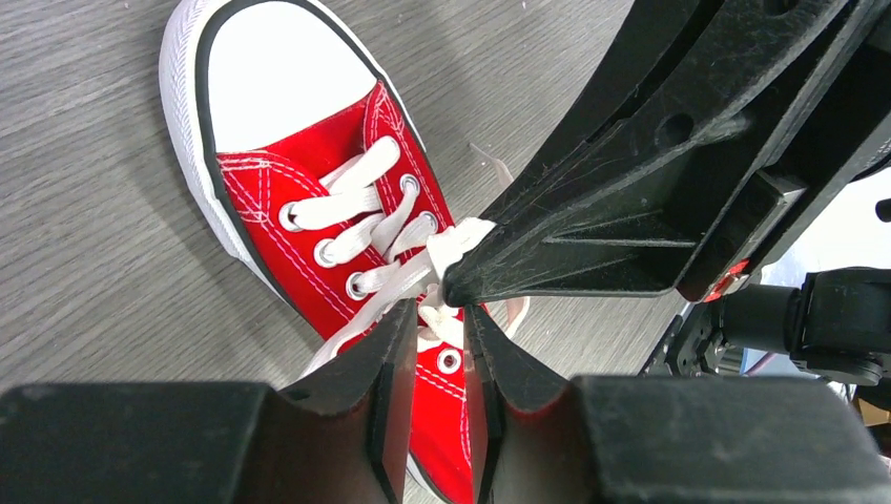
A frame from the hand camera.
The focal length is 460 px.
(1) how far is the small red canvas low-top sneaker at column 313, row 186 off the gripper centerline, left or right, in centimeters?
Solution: Left: 4.0 cm
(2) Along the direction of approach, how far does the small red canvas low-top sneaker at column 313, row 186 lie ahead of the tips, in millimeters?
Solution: About 32 mm
